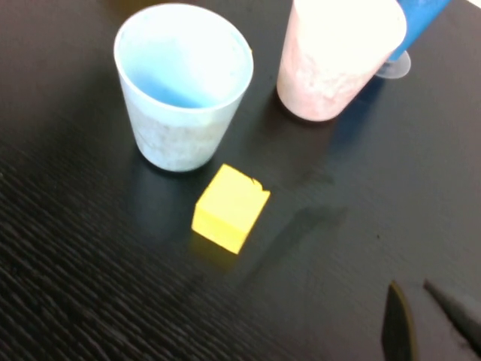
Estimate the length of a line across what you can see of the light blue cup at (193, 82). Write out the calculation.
Real size ≈ 7.8 cm
Endpoints: (124, 100), (253, 67)
Size in the image = √((253 − 124)² + (100 − 67)²) = 133 px
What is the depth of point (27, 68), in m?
0.352
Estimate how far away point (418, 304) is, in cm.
10.0
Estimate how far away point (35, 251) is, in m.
0.286
